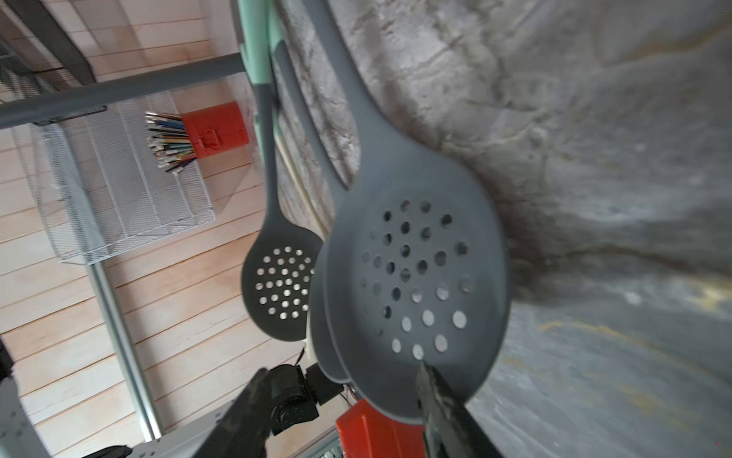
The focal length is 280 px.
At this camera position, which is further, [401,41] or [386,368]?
[386,368]

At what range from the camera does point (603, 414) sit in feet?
0.317

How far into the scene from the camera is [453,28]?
0.296ft

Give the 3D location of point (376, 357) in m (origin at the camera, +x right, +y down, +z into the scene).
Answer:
(0.004, 0.059, 0.140)

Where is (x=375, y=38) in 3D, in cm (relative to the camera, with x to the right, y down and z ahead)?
(0.4, -7.8, 12.3)

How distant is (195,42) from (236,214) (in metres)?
0.424

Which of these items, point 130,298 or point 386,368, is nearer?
point 386,368

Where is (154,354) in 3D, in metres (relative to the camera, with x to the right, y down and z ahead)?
(-0.522, 0.290, 0.670)

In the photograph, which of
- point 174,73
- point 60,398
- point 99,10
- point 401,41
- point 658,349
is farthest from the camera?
point 60,398

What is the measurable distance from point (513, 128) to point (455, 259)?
5.0 cm

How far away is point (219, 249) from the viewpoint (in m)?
0.743

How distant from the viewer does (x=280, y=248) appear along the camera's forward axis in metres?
0.269

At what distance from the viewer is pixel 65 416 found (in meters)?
0.601

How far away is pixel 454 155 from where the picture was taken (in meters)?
0.110

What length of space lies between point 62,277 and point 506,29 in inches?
37.58

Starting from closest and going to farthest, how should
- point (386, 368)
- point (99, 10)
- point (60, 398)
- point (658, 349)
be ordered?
point (658, 349), point (386, 368), point (99, 10), point (60, 398)

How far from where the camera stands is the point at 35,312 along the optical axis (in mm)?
605

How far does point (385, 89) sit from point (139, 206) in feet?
2.446

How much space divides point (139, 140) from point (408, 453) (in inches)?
31.21

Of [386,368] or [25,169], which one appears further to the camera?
[25,169]

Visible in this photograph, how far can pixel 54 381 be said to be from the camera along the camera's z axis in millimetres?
601

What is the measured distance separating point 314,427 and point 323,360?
0.720m

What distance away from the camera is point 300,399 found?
0.423 metres
